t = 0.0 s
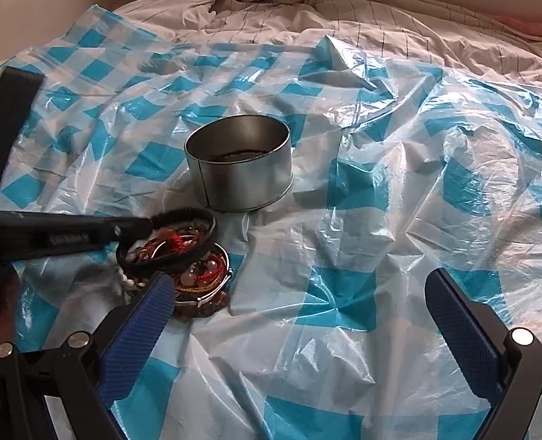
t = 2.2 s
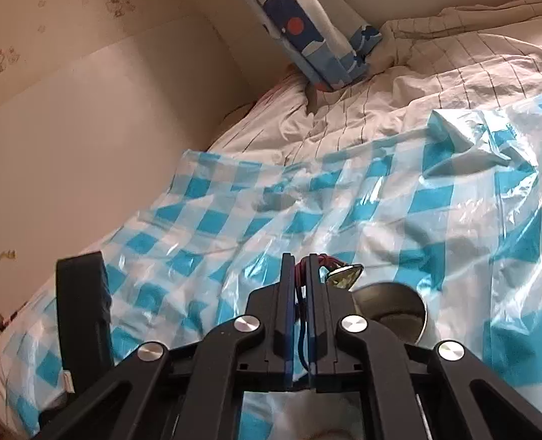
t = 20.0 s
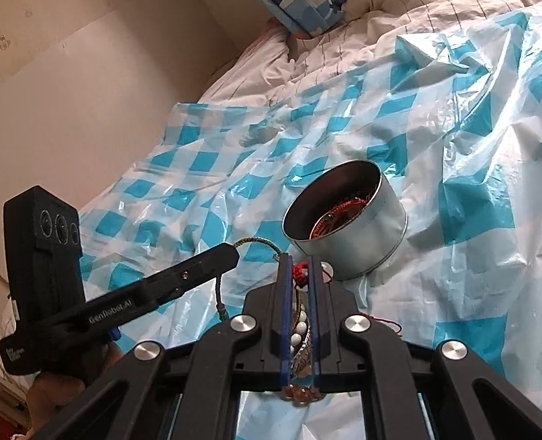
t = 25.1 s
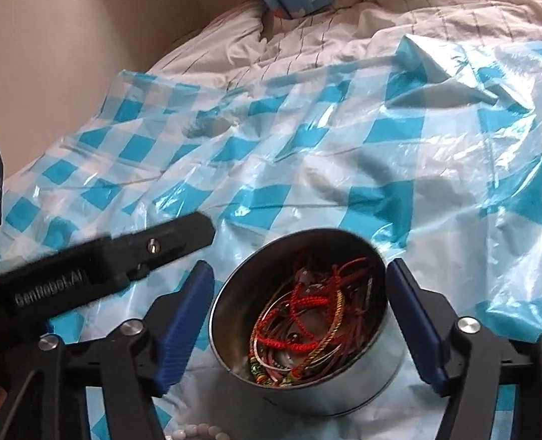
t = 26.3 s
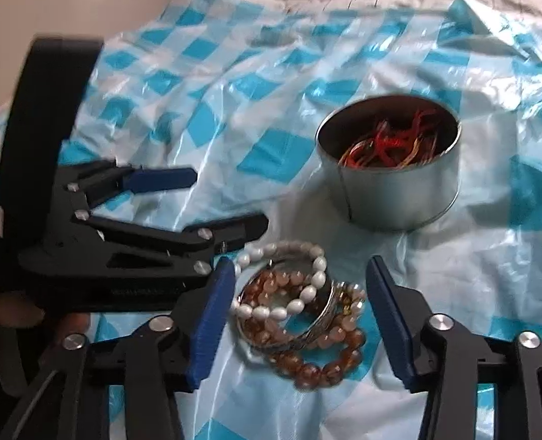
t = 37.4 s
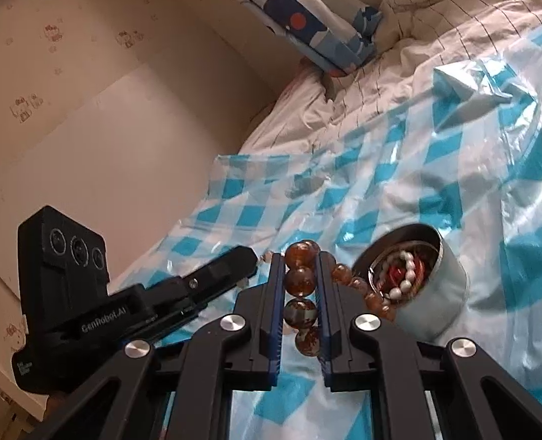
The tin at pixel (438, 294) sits 19 centimetres from the camera.
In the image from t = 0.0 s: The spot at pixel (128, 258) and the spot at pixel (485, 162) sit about 34 centimetres from each other.
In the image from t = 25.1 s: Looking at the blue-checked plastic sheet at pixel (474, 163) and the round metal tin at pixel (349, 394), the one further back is the blue-checked plastic sheet.
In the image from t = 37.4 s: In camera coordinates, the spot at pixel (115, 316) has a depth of 12 centimetres.
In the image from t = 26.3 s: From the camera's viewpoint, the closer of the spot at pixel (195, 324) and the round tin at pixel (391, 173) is the spot at pixel (195, 324).
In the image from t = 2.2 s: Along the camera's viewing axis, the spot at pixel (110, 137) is 89 centimetres out.
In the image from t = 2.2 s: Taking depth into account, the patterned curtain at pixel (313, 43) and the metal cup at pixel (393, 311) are 84 centimetres apart.
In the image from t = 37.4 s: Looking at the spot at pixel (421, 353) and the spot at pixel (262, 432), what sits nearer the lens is the spot at pixel (421, 353).
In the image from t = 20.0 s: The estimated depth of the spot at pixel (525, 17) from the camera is 26 centimetres.
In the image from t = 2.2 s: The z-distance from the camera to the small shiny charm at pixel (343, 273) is 15 centimetres.
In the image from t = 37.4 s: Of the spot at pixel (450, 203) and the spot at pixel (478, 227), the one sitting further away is the spot at pixel (450, 203).
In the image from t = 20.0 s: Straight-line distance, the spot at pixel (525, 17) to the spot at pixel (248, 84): 69 centimetres.
